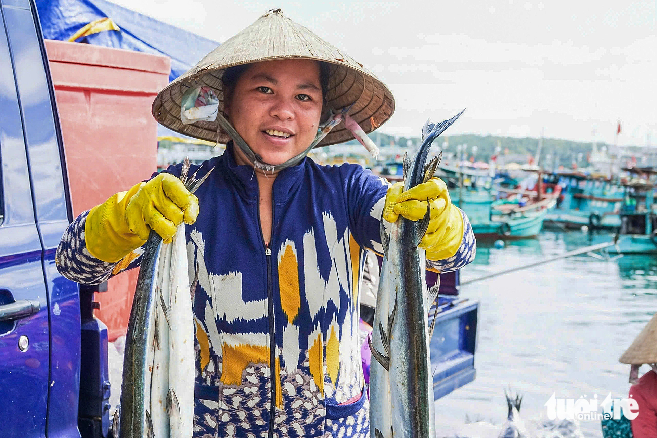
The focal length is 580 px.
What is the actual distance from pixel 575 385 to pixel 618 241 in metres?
21.1

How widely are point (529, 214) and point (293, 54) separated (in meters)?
35.4

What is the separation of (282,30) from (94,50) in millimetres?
1602

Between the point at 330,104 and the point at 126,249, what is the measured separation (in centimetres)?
119

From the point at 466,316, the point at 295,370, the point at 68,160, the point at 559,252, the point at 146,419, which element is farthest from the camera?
the point at 559,252

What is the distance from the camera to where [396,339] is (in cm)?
173

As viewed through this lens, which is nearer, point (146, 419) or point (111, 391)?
point (146, 419)

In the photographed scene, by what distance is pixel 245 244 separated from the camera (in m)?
2.08

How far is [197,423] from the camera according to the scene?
2.11 metres

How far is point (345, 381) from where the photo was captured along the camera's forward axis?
214cm

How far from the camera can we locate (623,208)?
34719 mm

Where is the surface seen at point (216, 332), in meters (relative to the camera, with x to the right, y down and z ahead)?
(-0.40, 0.40, 2.07)

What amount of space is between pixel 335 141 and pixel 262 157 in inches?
29.7

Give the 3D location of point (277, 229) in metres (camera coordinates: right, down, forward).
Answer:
(-0.18, 0.04, 2.11)

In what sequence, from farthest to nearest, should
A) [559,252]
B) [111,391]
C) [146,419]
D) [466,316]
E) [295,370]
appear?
[559,252]
[466,316]
[111,391]
[295,370]
[146,419]

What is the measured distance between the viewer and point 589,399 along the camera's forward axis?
301 inches

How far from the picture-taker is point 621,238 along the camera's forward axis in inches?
1085

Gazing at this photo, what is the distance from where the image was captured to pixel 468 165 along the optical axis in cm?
7800

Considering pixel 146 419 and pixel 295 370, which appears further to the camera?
pixel 295 370

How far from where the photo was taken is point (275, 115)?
2.12m

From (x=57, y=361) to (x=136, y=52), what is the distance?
2075 millimetres

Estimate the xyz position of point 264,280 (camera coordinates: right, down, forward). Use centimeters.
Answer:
(-23, 22, 205)

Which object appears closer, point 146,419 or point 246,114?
point 146,419
